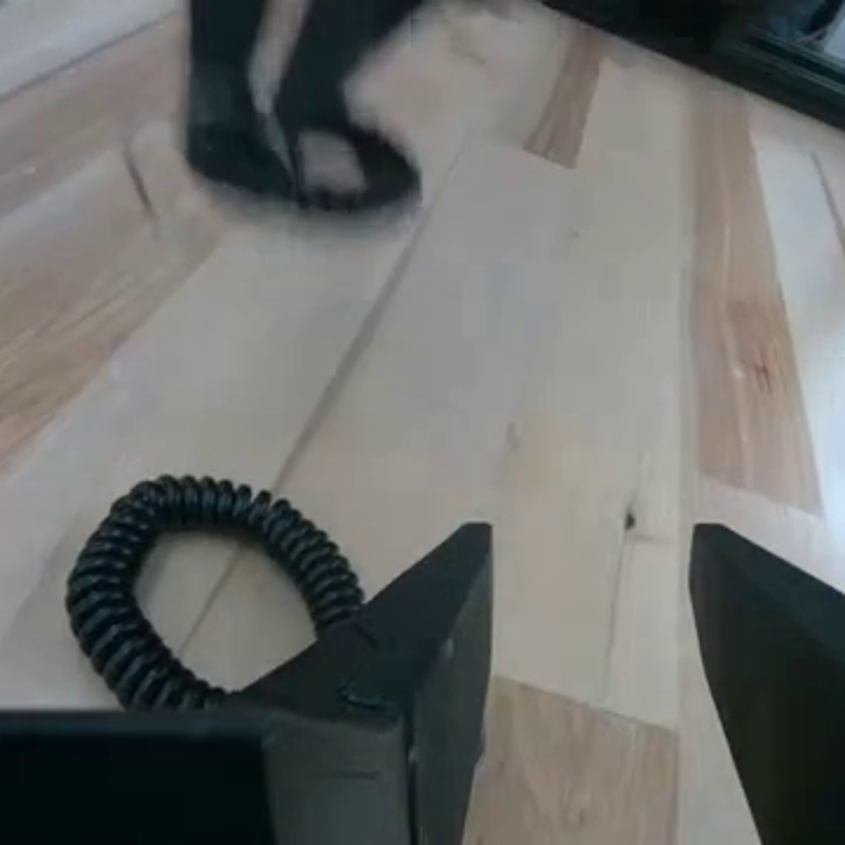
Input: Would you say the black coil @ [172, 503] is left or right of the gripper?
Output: left
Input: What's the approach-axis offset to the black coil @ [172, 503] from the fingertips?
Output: 3 cm
